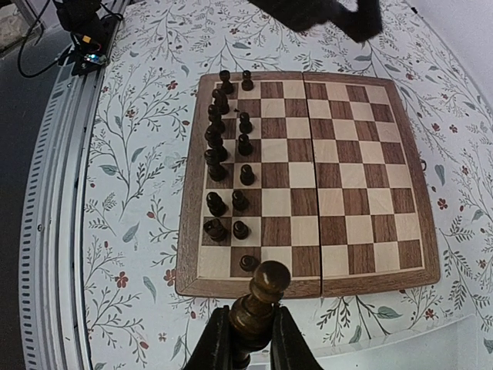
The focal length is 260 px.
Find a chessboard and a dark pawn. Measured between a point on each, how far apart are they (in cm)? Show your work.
Chessboard: at (337, 210), depth ~ 26.2 cm
Dark pawn: at (247, 177), depth ~ 27.2 cm
Gap in the image plane ~ 10.0 cm
Depth gap = 27.2 - 26.2 = 1.0 cm
Straight-line distance = sqrt(gap in the image plane**2 + depth gap**2) = sqrt(10.0**2 + 1.0**2) = 10.0 cm
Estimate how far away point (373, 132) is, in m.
0.297
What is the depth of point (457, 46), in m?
0.400
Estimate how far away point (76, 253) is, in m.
0.279
